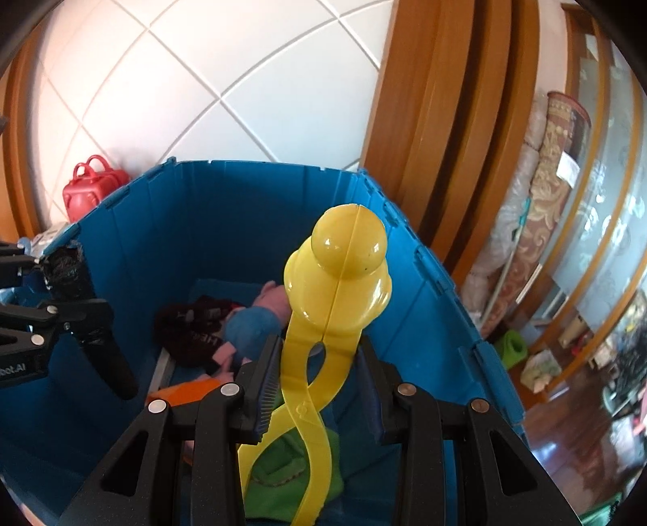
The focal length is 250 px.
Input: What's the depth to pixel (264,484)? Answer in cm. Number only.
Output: 22.9
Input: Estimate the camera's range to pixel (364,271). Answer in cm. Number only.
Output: 9.9
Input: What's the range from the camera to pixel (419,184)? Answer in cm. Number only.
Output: 62.7
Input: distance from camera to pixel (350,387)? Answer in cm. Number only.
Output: 32.7
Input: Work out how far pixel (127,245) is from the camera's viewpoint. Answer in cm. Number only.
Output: 27.7
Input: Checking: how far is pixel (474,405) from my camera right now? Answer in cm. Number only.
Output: 6.0
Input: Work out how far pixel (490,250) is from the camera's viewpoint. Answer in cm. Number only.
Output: 72.7
